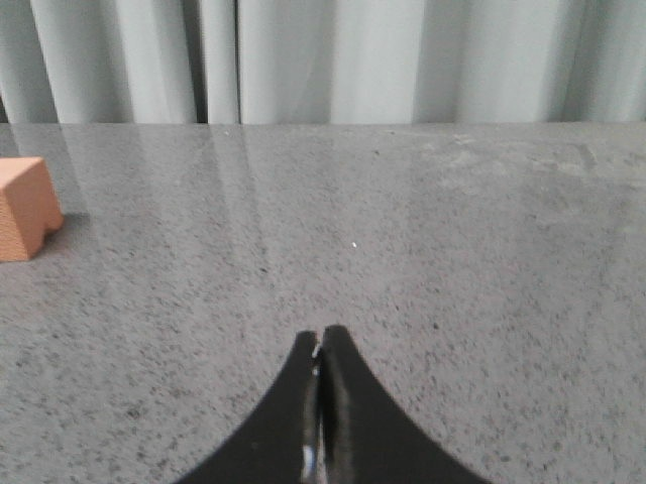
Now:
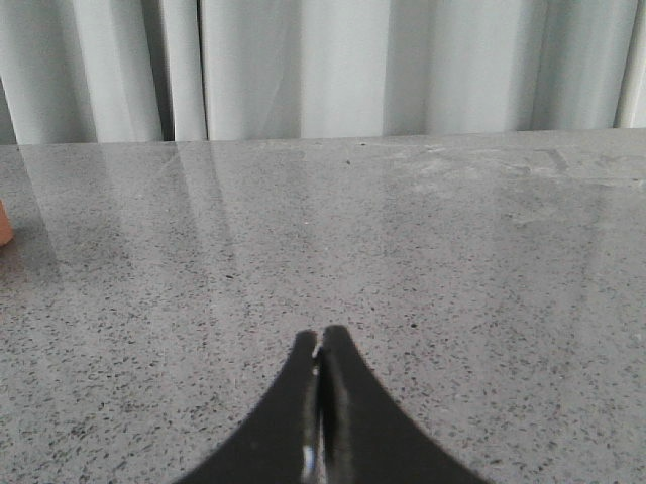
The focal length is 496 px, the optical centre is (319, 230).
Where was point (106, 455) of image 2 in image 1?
[158, 435]
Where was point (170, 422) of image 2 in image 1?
[213, 408]
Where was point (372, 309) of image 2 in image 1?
[397, 308]
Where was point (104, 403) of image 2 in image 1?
[155, 388]
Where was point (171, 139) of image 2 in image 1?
[204, 121]
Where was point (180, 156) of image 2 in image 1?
[214, 141]
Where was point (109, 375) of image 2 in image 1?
[158, 362]
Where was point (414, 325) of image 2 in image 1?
[436, 326]
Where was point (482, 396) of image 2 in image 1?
[496, 398]
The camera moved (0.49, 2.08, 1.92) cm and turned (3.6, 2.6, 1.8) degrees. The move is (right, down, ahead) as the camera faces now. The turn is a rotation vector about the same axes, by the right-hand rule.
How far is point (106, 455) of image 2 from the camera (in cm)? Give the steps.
Match in image 1: (158, 435)
Lens distortion: small
Without the rotation = (158, 435) rotated by (-3.6, -2.6, -1.8) degrees = (135, 482)
Disparity in x = 135 - 106 = 29 px
Pixels from centre = 135 - 319 = -184 px
Depth = (focal length × move right - pixels from centre × move ahead) / disparity = (496 × 0.49 - (-184) × 1.92) / 29 = (243.04 - (-353.28)) / 29 = 596.32 / 29 = 20.6 cm
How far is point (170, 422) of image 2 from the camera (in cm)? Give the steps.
Match in image 1: (213, 408)
Lens distortion: small
Without the rotation = (213, 408) rotated by (-3.6, -2.6, -1.8) degrees = (193, 450)
Disparity in y = 450 - 422 = 28 px
Pixels from centre = 450 - 230 = 220 px
Depth = (focal length × move down - pixels from centre × move ahead) / disparity = (496 × 2.08 - 220 × 1.92) / 28 = (1031.68 - 422.4) / 28 = 609.28 / 28 = 21.8 cm
